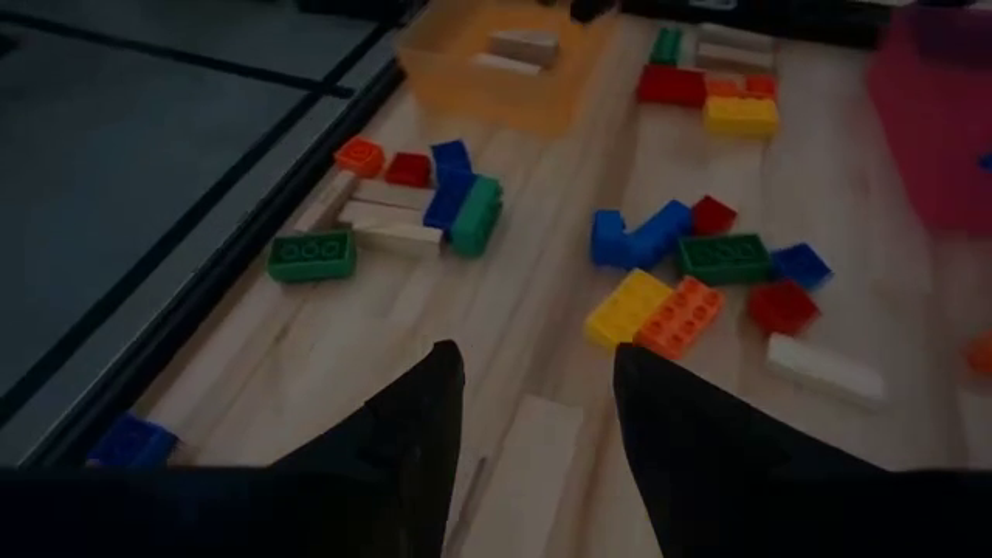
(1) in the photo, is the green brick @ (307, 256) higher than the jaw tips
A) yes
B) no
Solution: A)
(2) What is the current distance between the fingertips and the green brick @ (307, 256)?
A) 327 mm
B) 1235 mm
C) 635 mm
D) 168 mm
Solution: A)
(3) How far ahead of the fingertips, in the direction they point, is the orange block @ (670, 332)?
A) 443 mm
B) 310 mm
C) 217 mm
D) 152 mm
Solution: C)
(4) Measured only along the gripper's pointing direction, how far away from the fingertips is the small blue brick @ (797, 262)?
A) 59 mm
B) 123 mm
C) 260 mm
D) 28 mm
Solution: C)
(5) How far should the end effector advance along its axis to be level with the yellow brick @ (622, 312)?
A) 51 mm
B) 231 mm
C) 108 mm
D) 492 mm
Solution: B)
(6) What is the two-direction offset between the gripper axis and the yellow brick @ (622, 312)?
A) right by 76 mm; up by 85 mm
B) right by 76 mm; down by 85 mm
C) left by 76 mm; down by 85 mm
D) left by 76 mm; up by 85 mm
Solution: B)
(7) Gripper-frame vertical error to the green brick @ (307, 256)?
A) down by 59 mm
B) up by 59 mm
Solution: A)
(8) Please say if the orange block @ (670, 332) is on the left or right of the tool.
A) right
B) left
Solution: A)
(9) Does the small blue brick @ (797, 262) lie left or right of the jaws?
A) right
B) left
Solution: A)
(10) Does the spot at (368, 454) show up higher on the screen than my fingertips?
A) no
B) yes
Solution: A)
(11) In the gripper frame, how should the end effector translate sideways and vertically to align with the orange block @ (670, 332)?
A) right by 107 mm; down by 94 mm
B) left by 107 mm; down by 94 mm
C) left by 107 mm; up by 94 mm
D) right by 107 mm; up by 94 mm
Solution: A)
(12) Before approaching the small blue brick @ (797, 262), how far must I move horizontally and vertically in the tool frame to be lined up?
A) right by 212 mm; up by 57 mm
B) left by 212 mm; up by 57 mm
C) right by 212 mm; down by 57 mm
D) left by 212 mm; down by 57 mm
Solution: C)
